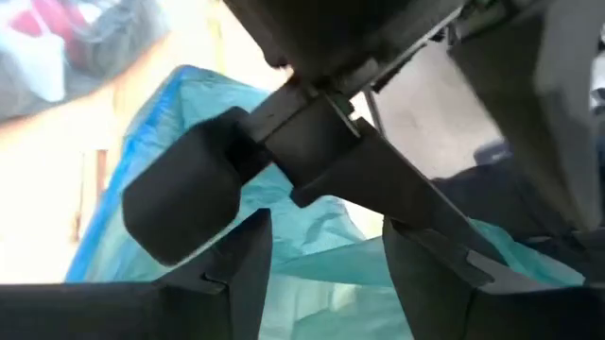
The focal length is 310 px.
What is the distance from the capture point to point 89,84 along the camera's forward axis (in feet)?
1.058

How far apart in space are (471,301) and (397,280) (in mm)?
34

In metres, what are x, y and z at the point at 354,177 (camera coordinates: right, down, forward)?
(0.016, 0.001, 0.101)

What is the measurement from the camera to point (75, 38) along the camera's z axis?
11.75 inches

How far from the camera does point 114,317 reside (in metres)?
0.035

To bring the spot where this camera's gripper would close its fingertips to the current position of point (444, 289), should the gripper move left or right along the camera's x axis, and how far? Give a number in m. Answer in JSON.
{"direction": "right", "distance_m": 0.022}

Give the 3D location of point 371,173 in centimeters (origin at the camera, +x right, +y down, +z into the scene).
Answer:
(2.2, 0.0, 10.0)

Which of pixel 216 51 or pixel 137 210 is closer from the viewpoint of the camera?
pixel 137 210

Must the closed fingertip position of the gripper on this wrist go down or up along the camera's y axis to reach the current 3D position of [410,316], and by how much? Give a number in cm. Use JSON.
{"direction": "down", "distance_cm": 2.2}

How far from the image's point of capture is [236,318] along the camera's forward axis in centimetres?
6.5

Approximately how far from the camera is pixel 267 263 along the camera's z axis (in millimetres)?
93

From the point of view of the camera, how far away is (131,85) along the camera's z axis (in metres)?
0.347

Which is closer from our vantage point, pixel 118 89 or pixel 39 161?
pixel 39 161

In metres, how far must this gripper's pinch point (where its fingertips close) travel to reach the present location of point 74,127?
0.314

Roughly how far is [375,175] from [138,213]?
0.078 metres

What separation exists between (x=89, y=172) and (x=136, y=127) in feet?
0.217

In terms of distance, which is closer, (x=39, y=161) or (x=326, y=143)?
(x=326, y=143)

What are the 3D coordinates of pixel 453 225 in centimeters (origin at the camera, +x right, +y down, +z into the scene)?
(4.6, 1.6, 9.4)

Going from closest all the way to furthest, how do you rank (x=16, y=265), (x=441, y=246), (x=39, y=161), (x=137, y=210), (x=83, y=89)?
(x=441, y=246) → (x=137, y=210) → (x=16, y=265) → (x=39, y=161) → (x=83, y=89)

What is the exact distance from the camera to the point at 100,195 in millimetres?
285

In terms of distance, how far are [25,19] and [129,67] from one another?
0.098 metres

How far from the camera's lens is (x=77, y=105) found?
31.3 cm

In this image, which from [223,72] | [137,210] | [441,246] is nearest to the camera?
[441,246]

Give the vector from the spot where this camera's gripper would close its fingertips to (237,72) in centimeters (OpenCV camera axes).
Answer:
(-10.2, -15.7, 30.9)

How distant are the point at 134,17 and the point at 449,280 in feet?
1.340

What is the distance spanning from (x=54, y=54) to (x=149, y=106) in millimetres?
93

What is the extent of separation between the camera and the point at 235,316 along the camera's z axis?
0.210 ft
